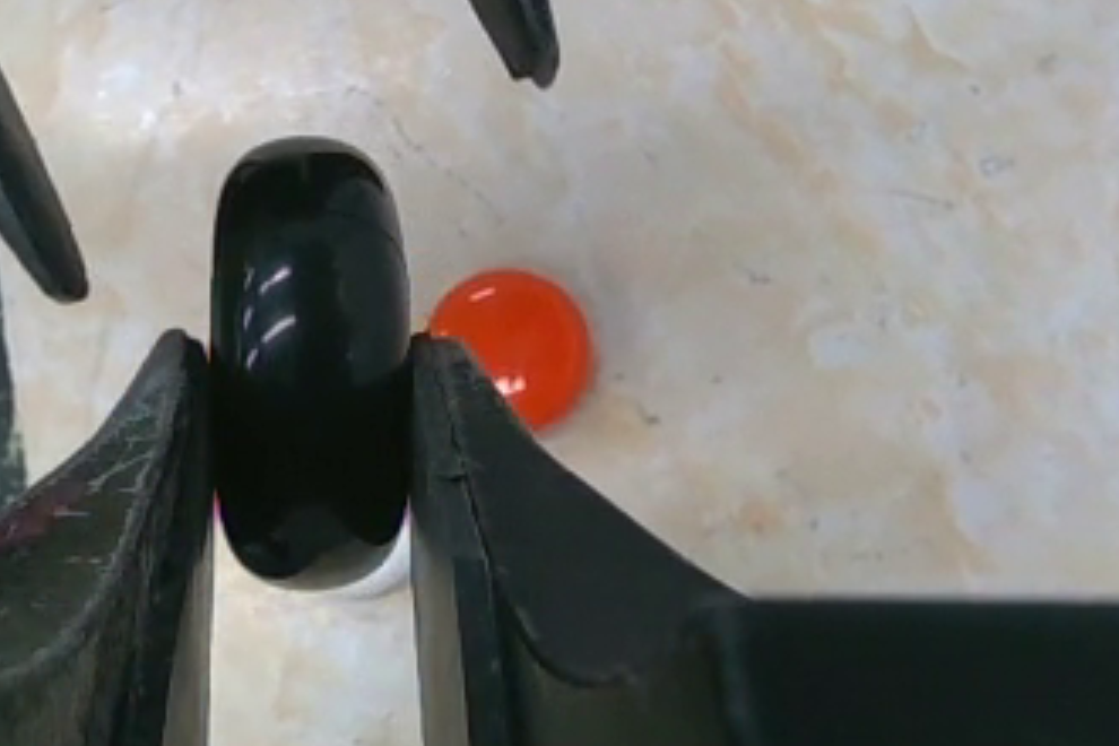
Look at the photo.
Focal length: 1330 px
Input: What's the distance from my viewpoint to the glossy black round charging case near (306, 327) in metres?
Output: 0.127 m
Input: For my lab report, what is the width of the glossy black round charging case near (306, 327) in metres?
Output: 0.019 m
